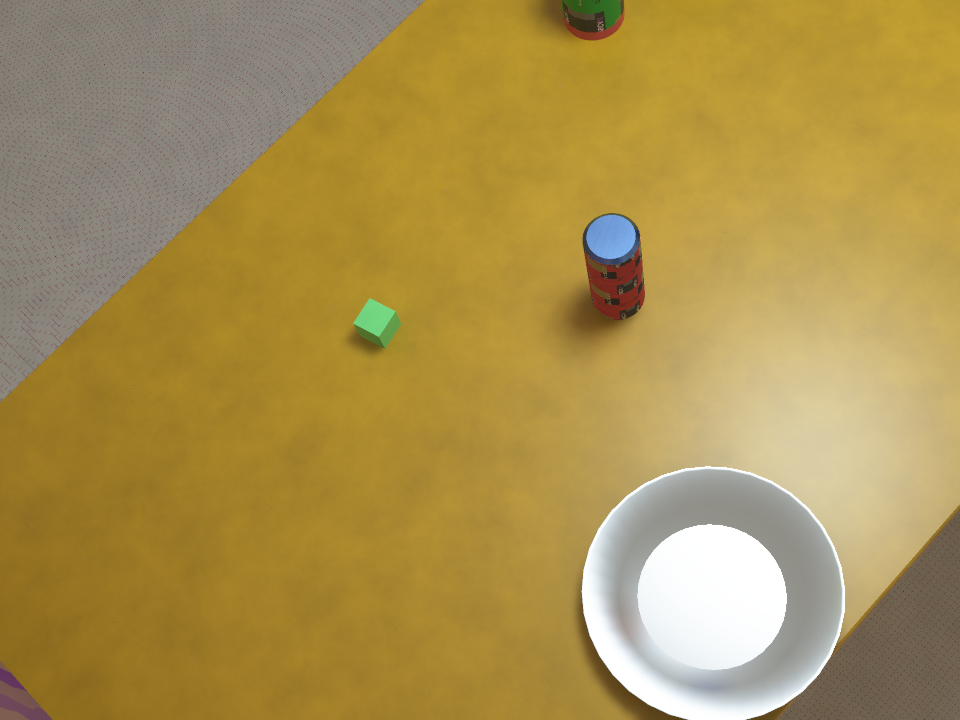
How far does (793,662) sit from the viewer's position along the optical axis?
1307 millimetres

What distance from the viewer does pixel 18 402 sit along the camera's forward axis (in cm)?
152.5

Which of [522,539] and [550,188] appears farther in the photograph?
[550,188]

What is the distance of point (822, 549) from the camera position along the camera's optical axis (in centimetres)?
133.4

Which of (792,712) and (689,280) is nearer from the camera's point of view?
(689,280)

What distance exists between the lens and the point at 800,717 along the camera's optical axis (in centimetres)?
217.0

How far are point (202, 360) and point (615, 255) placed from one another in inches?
17.74

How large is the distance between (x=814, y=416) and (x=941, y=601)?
934 millimetres

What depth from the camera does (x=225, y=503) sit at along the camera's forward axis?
1.45 metres

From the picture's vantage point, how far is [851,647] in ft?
7.21

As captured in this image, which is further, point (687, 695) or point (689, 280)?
point (689, 280)

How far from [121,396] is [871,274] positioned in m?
0.76

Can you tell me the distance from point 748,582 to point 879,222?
39.1cm

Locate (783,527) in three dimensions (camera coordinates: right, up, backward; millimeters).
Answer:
(278, -153, -1354)

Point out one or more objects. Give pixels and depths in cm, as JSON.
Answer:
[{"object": "plate", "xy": [713, 594], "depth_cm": 134.9}]

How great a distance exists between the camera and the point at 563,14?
62.61 inches

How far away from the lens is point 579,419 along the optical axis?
4.707 ft

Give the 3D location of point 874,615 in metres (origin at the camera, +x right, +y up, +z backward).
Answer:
(0.589, -0.382, -2.210)
